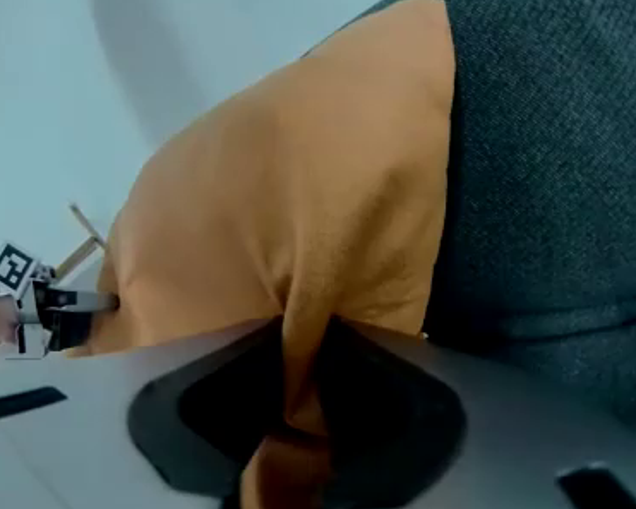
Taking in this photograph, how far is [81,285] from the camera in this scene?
803 mm

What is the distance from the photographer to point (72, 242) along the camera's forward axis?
79.3 centimetres

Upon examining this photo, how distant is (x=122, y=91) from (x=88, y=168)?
1.711ft

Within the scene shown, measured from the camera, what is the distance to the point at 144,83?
13.69 inches

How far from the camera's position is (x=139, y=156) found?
520 mm

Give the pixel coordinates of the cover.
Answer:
(616, 120)

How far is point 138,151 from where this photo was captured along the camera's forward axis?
1.674 ft

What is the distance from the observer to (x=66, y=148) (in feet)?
2.22

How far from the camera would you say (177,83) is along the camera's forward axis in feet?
1.08

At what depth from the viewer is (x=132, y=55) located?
30.9cm

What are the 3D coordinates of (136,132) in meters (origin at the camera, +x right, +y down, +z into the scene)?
(-0.413, -0.255, 0.460)

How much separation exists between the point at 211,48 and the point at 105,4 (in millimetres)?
273

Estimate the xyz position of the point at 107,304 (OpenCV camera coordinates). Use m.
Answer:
(-0.291, 0.085, 0.309)
